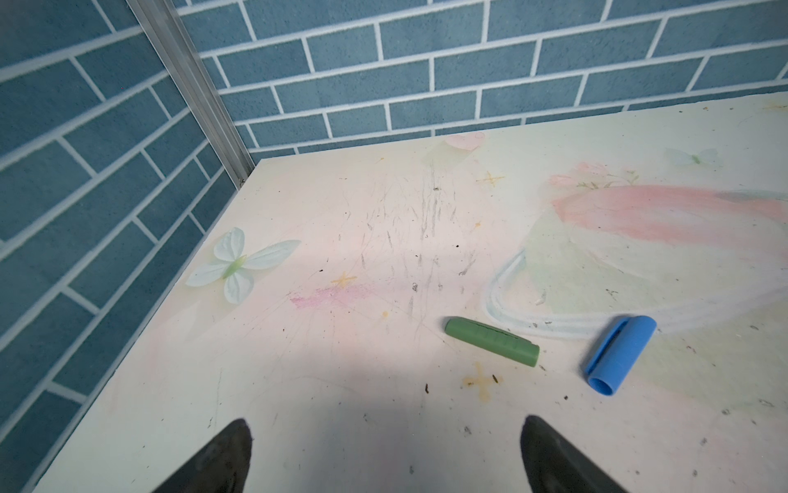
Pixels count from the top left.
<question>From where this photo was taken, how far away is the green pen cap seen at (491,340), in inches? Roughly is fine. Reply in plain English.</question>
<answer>The distance from the camera to the green pen cap seen at (491,340) is 7 in.</answer>
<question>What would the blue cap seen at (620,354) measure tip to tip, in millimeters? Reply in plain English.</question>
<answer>The longest measurement of the blue cap seen at (620,354) is around 57 mm.</answer>
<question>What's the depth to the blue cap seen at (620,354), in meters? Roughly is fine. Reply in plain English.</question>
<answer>Relative to the camera, the blue cap seen at (620,354) sits at a depth of 0.16 m.</answer>
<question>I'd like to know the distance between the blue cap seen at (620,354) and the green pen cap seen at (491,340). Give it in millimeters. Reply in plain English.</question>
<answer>The 3D distance between the blue cap seen at (620,354) and the green pen cap seen at (491,340) comes to 73 mm.</answer>
